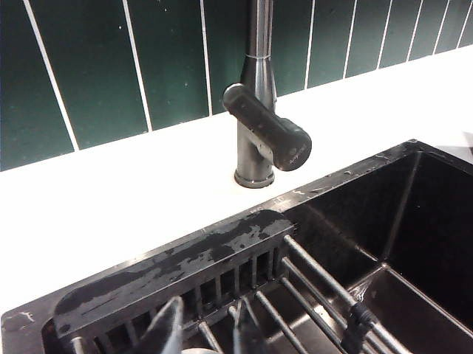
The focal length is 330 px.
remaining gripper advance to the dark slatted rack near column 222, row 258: 0.155 meters.
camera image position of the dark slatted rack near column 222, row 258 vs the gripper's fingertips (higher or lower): Higher.
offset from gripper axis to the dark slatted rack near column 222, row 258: Left 0.010 meters, down 0.123 meters.
